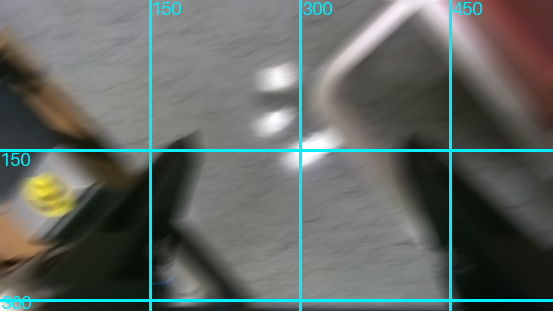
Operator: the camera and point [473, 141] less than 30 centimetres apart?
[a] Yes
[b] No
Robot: [a]
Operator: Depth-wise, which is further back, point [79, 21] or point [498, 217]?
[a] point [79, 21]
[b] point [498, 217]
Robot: [a]
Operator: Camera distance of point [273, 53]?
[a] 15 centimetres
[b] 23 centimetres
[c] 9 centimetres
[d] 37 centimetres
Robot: [a]
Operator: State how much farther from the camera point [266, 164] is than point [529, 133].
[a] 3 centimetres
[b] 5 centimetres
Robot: [b]
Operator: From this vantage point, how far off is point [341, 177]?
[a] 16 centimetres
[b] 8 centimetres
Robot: [a]
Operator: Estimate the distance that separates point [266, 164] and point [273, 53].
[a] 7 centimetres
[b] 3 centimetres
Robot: [a]
